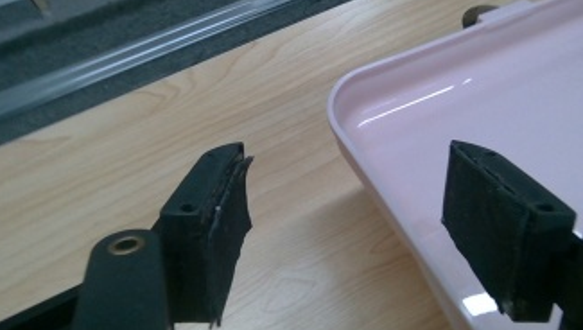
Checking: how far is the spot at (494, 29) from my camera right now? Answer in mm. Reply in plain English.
178 mm, roughly.
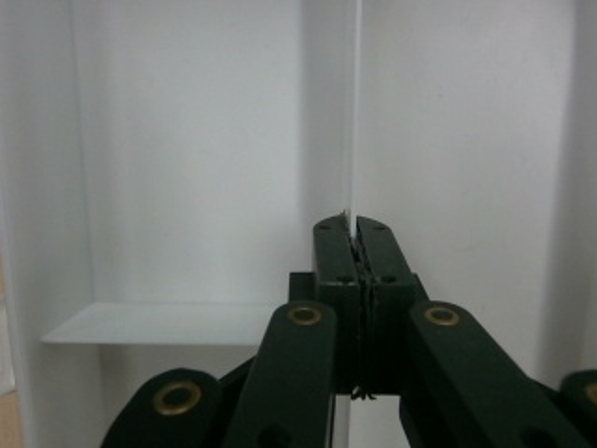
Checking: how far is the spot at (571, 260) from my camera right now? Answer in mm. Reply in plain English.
170 mm, roughly.
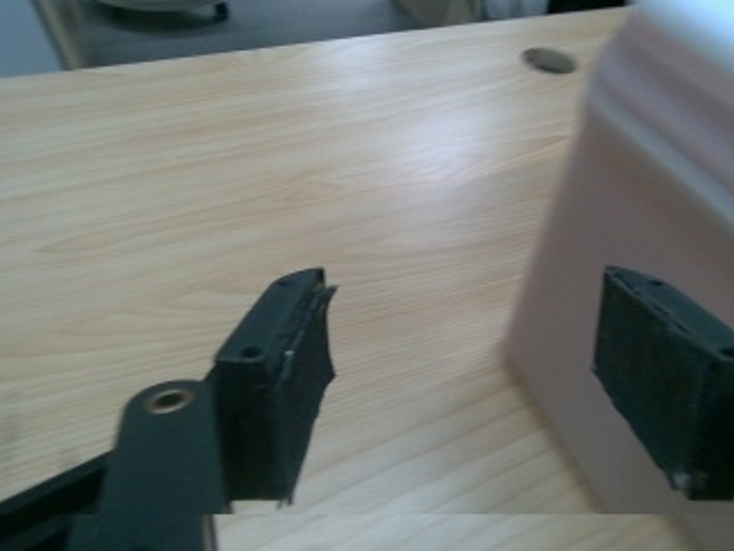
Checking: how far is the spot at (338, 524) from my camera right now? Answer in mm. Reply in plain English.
180 mm, roughly.
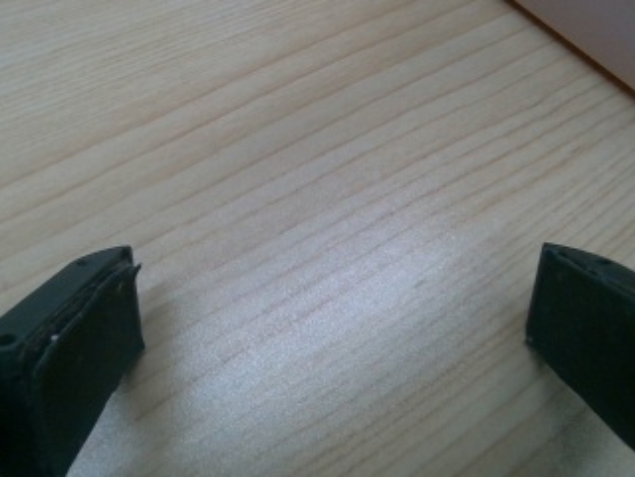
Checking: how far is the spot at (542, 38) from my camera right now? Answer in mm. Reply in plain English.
153 mm, roughly.
